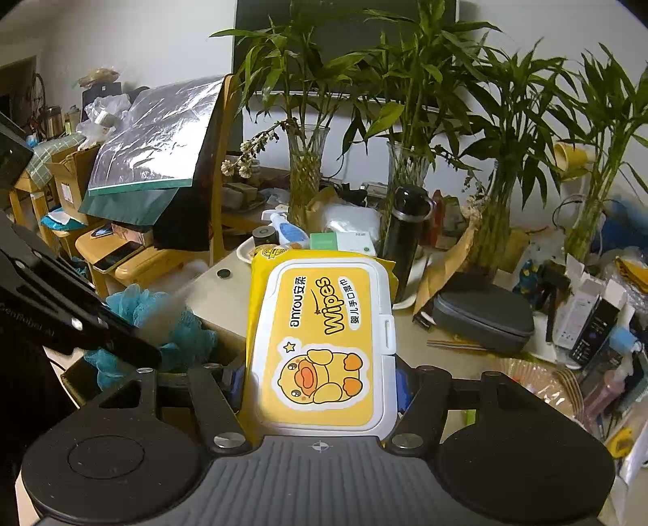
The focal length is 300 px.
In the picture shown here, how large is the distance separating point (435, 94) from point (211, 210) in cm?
74.8

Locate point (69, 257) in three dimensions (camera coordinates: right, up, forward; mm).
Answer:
(-993, 97, 911)

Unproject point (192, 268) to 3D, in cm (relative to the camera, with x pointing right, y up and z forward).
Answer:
(-41.9, 4.7, 95.5)

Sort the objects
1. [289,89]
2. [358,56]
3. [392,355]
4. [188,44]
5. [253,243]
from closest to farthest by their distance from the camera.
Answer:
[392,355]
[358,56]
[289,89]
[253,243]
[188,44]

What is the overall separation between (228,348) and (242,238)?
1016 millimetres

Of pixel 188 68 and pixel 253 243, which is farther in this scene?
pixel 188 68

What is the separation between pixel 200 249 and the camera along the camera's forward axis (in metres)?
0.890

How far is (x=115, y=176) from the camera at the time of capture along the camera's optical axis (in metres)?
0.775

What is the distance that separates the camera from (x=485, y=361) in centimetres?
50.2

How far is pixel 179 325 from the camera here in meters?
0.255

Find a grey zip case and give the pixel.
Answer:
(481,319)

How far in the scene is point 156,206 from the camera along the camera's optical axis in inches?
28.59

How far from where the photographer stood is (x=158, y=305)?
25.8 centimetres

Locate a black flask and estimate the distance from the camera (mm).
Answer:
[406,230], 529 mm

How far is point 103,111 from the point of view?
818 millimetres

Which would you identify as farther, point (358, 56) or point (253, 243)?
point (253, 243)

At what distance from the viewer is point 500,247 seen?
62.2cm

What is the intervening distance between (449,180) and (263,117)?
2.907ft

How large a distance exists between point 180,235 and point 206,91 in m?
0.477
